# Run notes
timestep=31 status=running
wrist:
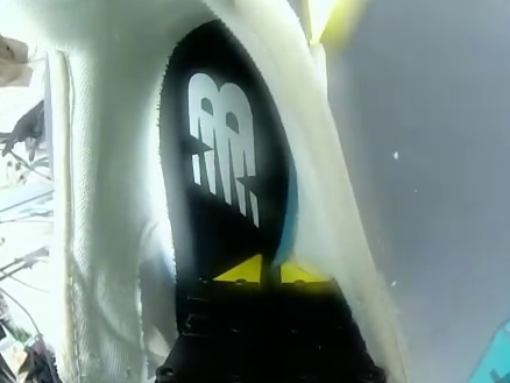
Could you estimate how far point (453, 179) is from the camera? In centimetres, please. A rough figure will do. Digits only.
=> 11
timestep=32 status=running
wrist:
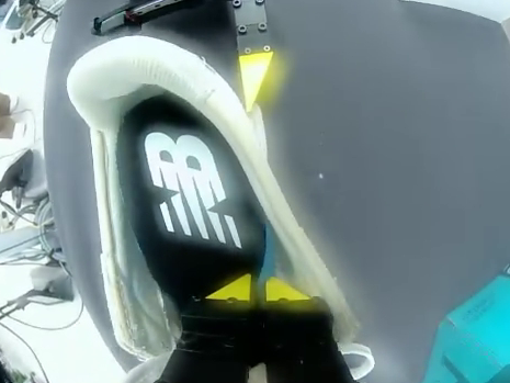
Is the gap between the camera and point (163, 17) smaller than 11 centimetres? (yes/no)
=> No
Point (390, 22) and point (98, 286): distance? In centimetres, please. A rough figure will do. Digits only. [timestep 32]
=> 39
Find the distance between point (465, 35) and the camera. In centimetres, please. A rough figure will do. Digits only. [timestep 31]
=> 8
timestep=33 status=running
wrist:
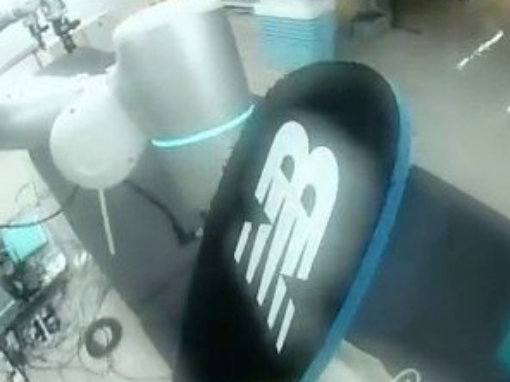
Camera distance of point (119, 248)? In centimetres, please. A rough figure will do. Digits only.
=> 82
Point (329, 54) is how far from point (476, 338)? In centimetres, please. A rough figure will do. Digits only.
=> 265
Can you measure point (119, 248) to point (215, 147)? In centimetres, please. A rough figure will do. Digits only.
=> 61
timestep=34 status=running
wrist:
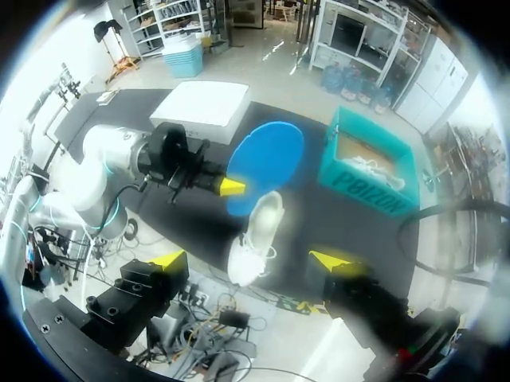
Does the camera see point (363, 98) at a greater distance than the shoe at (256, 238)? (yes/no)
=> Yes
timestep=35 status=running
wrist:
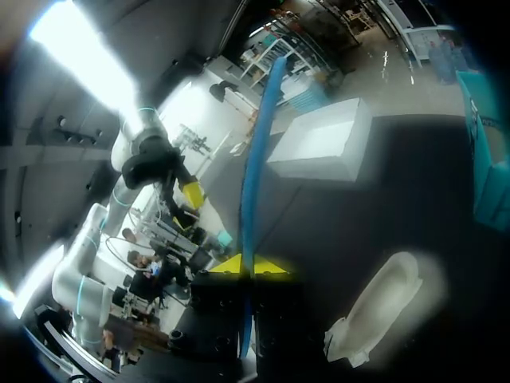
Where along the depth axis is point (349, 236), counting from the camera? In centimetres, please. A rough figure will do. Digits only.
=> 34
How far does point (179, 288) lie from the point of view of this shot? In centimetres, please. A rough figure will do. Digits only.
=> 207
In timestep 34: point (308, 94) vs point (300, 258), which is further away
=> point (308, 94)
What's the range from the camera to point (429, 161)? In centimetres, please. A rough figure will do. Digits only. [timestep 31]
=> 11
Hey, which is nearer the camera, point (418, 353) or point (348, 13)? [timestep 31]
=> point (348, 13)
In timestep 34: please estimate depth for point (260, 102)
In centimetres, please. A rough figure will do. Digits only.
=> 181
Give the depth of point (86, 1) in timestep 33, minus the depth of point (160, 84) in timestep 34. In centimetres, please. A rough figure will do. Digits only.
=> 163
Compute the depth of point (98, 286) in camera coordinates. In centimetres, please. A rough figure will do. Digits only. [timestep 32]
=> 18
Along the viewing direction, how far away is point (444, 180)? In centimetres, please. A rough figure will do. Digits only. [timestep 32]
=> 16
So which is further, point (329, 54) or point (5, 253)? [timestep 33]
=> point (329, 54)
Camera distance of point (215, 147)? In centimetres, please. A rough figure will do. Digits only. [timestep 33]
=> 31
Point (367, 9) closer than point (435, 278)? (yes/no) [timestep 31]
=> Yes
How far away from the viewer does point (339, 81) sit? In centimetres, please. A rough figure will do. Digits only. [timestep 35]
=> 235
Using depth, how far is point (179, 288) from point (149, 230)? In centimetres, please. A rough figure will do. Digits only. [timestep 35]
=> 109
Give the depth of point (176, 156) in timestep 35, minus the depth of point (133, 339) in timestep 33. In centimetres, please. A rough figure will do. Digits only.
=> -118
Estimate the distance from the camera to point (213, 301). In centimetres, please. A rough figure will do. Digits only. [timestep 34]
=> 96
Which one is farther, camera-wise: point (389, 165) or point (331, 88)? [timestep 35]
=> point (331, 88)
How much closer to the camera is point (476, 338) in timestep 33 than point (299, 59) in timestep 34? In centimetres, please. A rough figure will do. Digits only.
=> 175
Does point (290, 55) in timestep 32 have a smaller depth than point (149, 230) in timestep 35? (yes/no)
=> Yes
